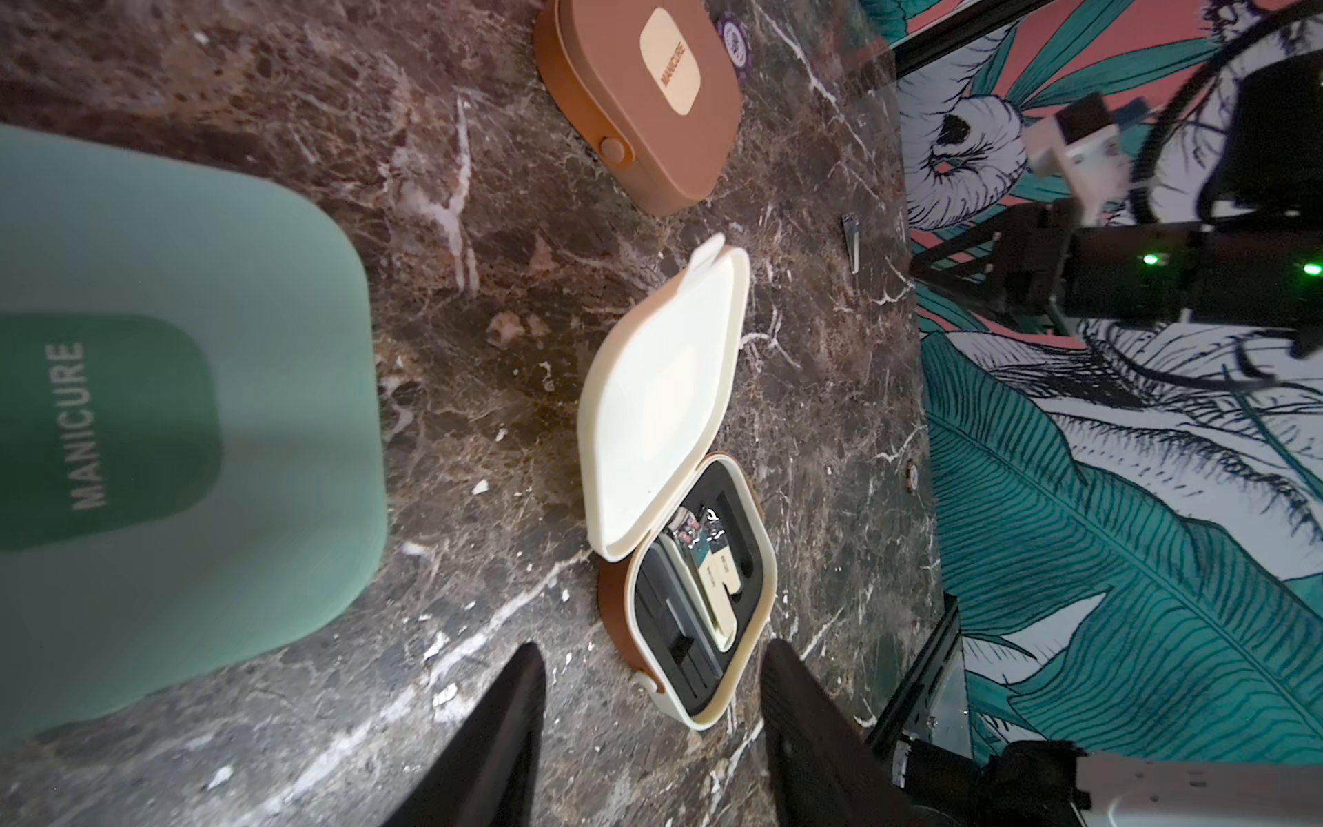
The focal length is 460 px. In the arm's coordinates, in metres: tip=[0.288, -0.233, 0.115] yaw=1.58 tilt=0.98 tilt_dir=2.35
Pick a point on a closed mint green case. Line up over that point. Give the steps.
Closed mint green case: pixel (180, 429)
Going straight down, the gripper lands at: (442, 586)
Gap right in the picture ≈ -0.070 m
Gap up in the picture ≈ 0.046 m
Picture right, in the arm's axes = (cos(yaw), sin(yaw)) = (cos(1.58), sin(1.58)) = (-0.009, 1.000)
Picture up, in the arm's axes = (-sin(yaw), cos(yaw)) = (-1.000, -0.009)
Move = gap right * picture right + gap up * picture up = -0.070 * (-0.009, 1.000) + 0.046 * (-1.000, -0.009) = (-0.045, -0.070) m
New position = tip + move = (0.288, -0.233) + (-0.045, -0.070) = (0.243, -0.303) m
Distance to move = sqrt((-0.045)^2 + (-0.070)^2) = 0.083 m
Lined up before the move (within 0.02 m)? 0.083 >= 0.02, so no
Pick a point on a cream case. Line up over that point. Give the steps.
Cream case: pixel (763, 597)
Going straight down, the gripper lands at: (442, 586)
Gap right in the picture ≈ 0.190 m
Gap up in the picture ≈ -0.034 m
Picture right, in the arm's axes = (cos(yaw), sin(yaw)) = (cos(1.58), sin(1.58)) = (-0.009, 1.000)
Picture up, in the arm's axes = (-sin(yaw), cos(yaw)) = (-1.000, -0.009)
Move = gap right * picture right + gap up * picture up = 0.190 * (-0.009, 1.000) + (-0.034) * (-1.000, -0.009) = (0.032, 0.190) m
New position = tip + move = (0.288, -0.233) + (0.032, 0.190) = (0.320, -0.043) m
Distance to move = sqrt(0.032^2 + 0.190^2) = 0.193 m
Lined up before the move (within 0.02 m)? 0.193 >= 0.02, so no
